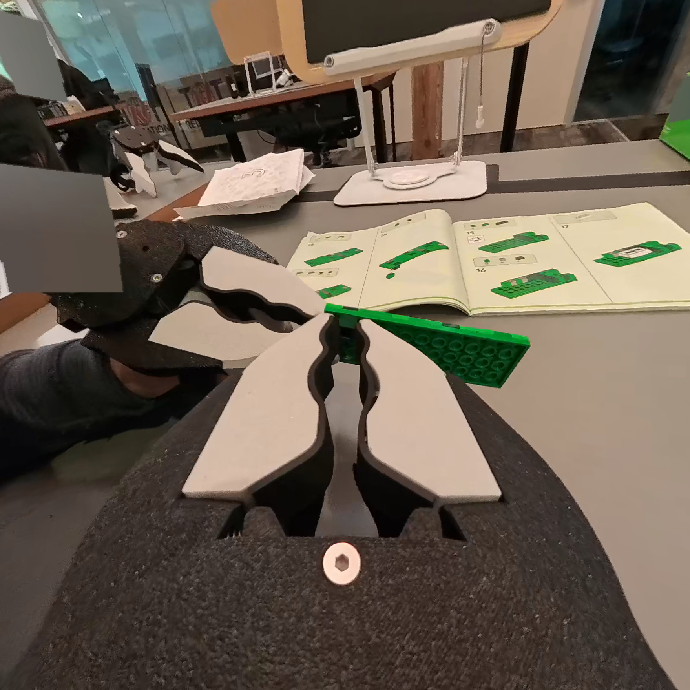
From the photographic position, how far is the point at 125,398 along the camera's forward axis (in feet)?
0.659

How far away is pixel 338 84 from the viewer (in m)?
1.438

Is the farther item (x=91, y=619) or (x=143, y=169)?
(x=143, y=169)

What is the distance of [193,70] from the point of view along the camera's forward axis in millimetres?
3805

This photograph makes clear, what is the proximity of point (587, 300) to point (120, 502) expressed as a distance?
302mm

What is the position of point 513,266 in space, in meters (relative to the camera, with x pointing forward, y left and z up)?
(0.294, -0.157, 0.073)

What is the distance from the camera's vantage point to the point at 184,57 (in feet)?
12.276

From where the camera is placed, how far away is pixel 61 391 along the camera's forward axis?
0.191m

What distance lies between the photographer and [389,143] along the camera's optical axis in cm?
345.0

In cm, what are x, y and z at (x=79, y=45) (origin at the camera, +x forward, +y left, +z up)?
(392.4, 327.2, 368.8)

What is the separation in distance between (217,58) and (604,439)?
5111 mm

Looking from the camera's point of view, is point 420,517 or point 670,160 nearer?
point 420,517

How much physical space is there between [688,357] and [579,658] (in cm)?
24.2

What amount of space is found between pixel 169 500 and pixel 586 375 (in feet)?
0.762

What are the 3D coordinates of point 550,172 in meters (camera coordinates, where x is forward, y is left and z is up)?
(0.451, -0.295, 0.246)

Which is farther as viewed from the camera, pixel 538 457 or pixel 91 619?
pixel 538 457

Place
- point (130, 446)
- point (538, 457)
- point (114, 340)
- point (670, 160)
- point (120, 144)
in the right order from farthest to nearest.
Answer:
point (120, 144)
point (670, 160)
point (130, 446)
point (114, 340)
point (538, 457)

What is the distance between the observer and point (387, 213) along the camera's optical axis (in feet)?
1.443

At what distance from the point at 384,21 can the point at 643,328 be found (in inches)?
17.35

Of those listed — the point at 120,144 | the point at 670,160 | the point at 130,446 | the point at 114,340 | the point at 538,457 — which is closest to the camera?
the point at 538,457

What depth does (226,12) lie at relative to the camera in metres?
1.503

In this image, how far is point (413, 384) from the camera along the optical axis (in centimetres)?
9.1

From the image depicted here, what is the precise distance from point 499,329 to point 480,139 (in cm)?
364.8
